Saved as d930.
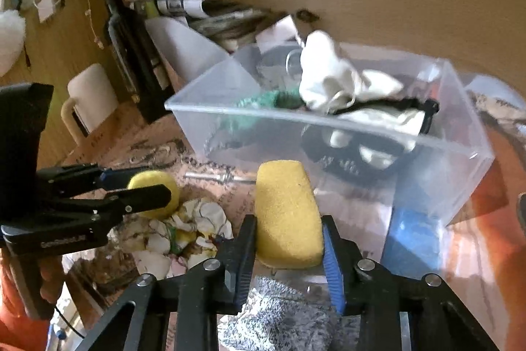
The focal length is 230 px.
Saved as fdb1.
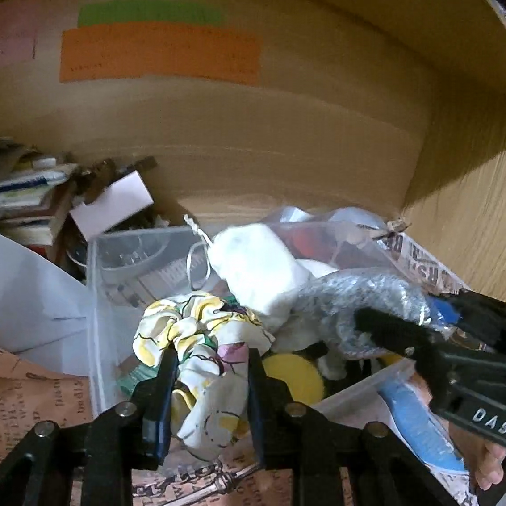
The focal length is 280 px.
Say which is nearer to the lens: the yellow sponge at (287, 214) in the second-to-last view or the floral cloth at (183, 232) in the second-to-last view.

yellow sponge

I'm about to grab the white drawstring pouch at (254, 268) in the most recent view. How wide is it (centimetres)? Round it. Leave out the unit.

5

